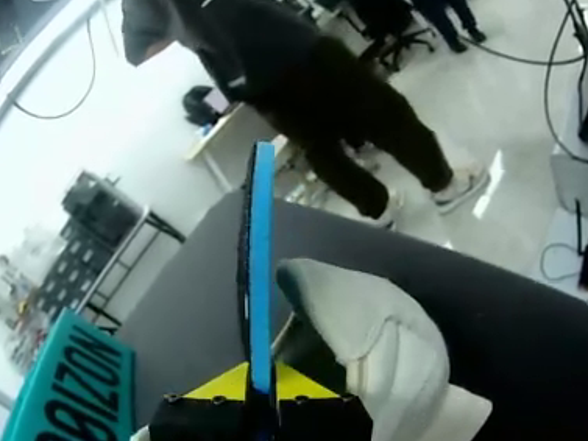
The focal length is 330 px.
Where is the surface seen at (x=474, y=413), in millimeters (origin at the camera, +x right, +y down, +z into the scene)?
(84, 84, 113)

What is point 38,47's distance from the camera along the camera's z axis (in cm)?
184.8

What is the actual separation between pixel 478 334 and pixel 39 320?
3.526 m

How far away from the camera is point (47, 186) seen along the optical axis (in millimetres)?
2334

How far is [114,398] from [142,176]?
2606 mm

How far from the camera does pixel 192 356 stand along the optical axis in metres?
0.379

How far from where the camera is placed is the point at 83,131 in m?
2.401

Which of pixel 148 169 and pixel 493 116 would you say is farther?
pixel 148 169

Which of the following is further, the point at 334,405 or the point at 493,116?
the point at 493,116

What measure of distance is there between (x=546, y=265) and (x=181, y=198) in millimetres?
2737

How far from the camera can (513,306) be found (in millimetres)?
158

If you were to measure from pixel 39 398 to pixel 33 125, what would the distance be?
3.011m

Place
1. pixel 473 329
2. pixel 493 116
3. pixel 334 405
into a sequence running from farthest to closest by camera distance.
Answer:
pixel 493 116 → pixel 473 329 → pixel 334 405

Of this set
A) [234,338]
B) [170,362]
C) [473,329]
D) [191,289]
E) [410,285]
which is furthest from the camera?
[191,289]

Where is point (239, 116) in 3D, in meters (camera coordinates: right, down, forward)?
(-0.451, -0.895, 2.685)

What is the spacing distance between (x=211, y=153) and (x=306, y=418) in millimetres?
2731

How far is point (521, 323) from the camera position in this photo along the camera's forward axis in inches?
5.79

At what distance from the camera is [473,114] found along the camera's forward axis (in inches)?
59.90

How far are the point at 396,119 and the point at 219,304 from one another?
2.890 ft

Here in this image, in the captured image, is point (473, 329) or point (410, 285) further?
point (410, 285)

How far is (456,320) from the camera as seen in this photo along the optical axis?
0.182 m

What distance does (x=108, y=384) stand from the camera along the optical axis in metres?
0.395

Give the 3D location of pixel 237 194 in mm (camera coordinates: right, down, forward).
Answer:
(-123, -59, 719)
